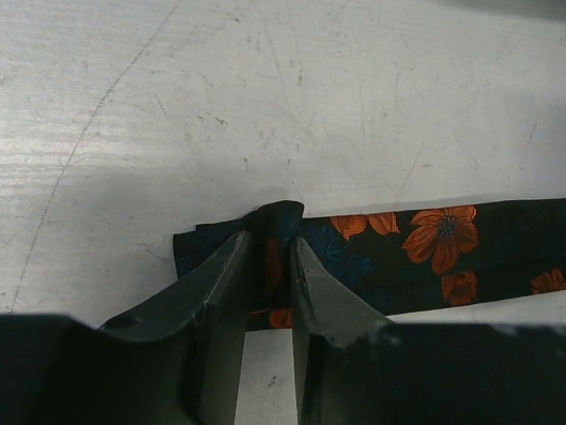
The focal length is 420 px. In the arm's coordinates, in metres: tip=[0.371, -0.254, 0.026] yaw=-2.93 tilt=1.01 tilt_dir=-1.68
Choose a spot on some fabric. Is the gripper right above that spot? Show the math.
Fabric: at (438, 258)
Going straight down, the gripper lands at: (268, 244)
Error right in the picture ≈ 0.085 m
Error up in the picture ≈ -0.008 m
Picture right, in the arm's axes = (cos(yaw), sin(yaw)) = (cos(-2.93), sin(-2.93)) = (-0.978, -0.210)
Picture up, in the arm's axes = (-sin(yaw), cos(yaw)) = (0.210, -0.978)
Move = error right · picture right + error up · picture up = 0.085 · (-0.978, -0.210) + (-0.008) · (0.210, -0.978) = (-0.085, -0.010) m
Target = tip + move = (0.371, -0.254) + (-0.085, -0.010) = (0.286, -0.264) m
Distance to move = √((-0.085)² + (-0.010)²) = 0.086 m
Lined up (within 0.02 m)? 0.086 ≥ 0.02, so no
